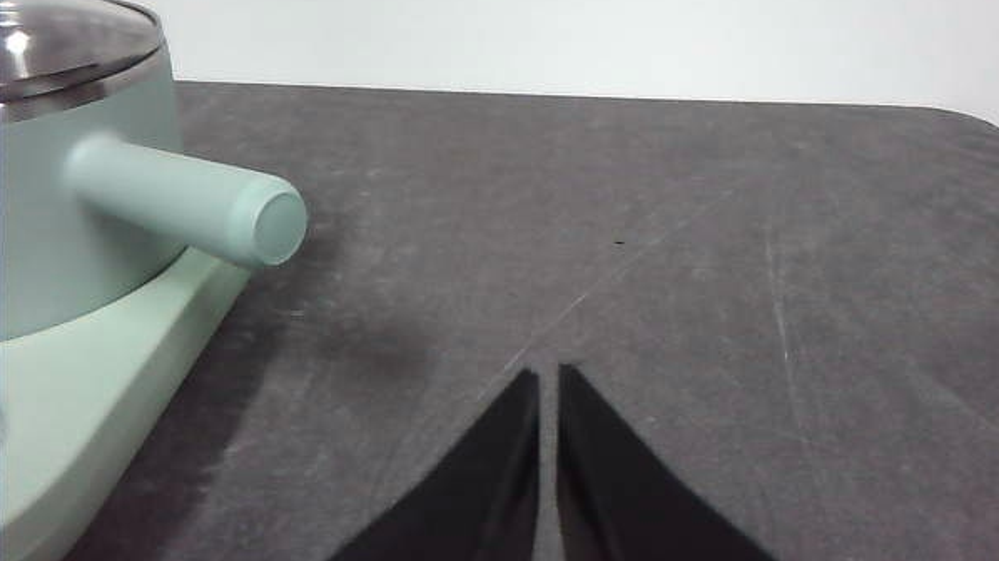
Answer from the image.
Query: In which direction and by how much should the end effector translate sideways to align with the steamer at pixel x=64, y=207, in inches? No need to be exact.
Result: From here, 7 in to the left.
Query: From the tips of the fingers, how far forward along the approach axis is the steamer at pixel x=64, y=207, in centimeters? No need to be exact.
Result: About 14 cm along the axis.
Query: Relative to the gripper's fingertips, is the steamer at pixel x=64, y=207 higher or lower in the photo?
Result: The steamer at pixel x=64, y=207 is higher in the photo.
